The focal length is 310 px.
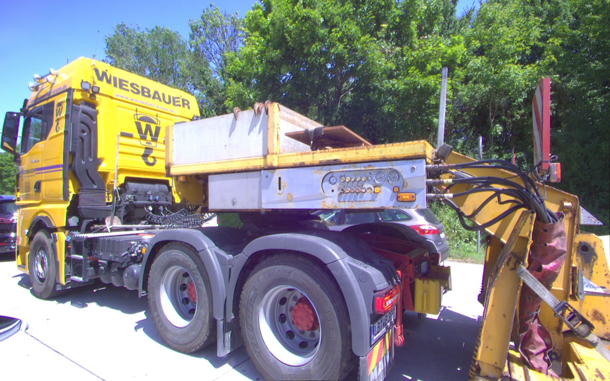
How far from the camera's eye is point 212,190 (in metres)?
3.43

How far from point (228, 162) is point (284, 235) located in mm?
1155

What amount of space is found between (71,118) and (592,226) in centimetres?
594

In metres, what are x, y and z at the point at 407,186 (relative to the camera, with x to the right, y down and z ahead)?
(0.69, -0.07, 2.13)

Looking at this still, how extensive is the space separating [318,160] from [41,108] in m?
5.45

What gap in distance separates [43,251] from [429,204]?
564 centimetres

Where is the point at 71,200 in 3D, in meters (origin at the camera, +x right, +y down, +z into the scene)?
(-3.45, 0.06, 4.59)

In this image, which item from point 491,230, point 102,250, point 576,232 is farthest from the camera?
point 102,250

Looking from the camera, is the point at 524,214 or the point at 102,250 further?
the point at 102,250

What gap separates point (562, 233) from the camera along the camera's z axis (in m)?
1.72

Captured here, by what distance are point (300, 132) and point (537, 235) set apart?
1.77 meters

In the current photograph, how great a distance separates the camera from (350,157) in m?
2.11

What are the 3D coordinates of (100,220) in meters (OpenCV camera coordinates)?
(-3.34, 0.38, 5.10)

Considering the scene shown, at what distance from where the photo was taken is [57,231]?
15.2 ft

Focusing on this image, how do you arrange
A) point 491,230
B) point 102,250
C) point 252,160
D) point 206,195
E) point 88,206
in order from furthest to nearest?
point 88,206 > point 102,250 > point 206,195 > point 252,160 > point 491,230

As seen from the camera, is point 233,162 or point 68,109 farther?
point 68,109

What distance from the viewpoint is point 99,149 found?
191 inches

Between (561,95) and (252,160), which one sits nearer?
(561,95)

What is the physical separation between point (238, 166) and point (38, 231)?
14.4 ft

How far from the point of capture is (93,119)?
4.74 m

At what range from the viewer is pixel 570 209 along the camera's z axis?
196cm

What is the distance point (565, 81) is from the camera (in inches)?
63.7

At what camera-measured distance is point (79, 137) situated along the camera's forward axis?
4.55 metres
